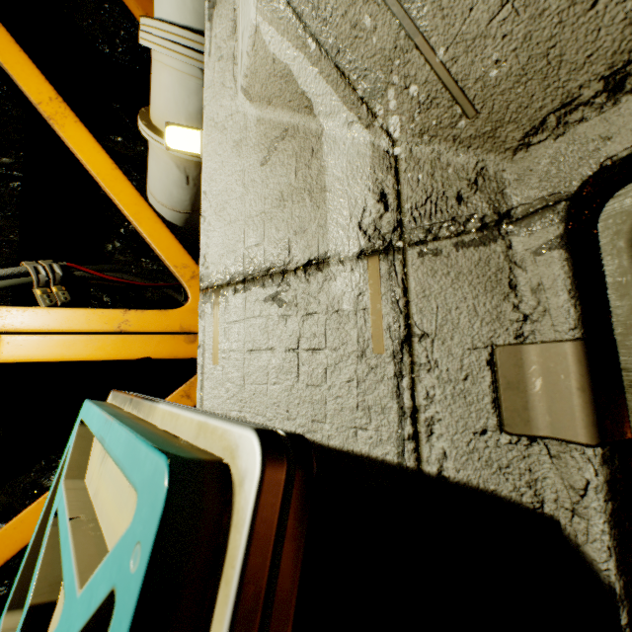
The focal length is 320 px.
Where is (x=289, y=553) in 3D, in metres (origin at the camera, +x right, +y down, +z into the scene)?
(-0.04, 0.37, 0.50)

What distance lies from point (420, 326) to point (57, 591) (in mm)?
1413

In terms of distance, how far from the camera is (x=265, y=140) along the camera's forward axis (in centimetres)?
118

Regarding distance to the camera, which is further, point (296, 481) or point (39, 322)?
point (39, 322)

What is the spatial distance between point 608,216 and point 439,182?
1.16 ft

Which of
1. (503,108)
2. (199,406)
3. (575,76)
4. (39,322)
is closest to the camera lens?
(575,76)

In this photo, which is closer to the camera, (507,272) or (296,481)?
(296,481)

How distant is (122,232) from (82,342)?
2.46m

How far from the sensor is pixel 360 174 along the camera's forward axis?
3.08 ft

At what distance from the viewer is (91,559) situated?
74 cm

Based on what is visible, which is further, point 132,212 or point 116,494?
point 132,212

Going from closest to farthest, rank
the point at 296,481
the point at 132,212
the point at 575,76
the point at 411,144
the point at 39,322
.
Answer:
the point at 296,481 < the point at 575,76 < the point at 411,144 < the point at 39,322 < the point at 132,212

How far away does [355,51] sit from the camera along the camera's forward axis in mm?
803

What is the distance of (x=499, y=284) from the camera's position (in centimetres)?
71

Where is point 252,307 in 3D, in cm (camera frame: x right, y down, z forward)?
(-23, -3, 112)

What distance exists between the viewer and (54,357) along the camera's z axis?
7.51 ft

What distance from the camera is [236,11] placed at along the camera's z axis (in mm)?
1358

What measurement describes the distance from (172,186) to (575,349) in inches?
105

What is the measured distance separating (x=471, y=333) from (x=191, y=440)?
2.26ft

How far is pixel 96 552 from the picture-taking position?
0.78 m

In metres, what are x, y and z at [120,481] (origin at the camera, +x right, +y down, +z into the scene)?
(-0.57, 0.48, 0.92)

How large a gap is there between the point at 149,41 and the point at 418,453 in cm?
252

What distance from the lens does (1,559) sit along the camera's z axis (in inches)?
80.4
